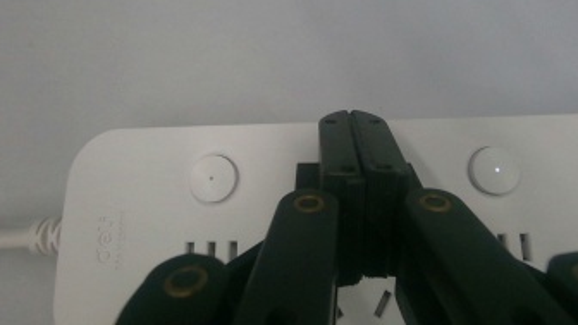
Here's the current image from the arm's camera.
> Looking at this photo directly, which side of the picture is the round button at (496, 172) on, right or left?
Right.
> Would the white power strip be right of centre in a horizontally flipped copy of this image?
Yes.
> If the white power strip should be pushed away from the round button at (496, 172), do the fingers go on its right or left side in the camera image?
Right.
